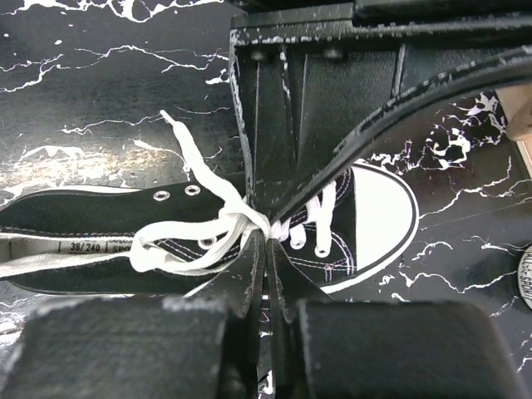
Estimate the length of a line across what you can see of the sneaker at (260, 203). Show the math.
True size ≈ 23.5 cm
Opposite edges: (11, 203), (416, 203)
Size in the image = 416 - 11 = 405 px
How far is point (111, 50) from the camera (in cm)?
22.5
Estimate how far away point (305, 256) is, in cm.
20.3
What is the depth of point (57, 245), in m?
0.15
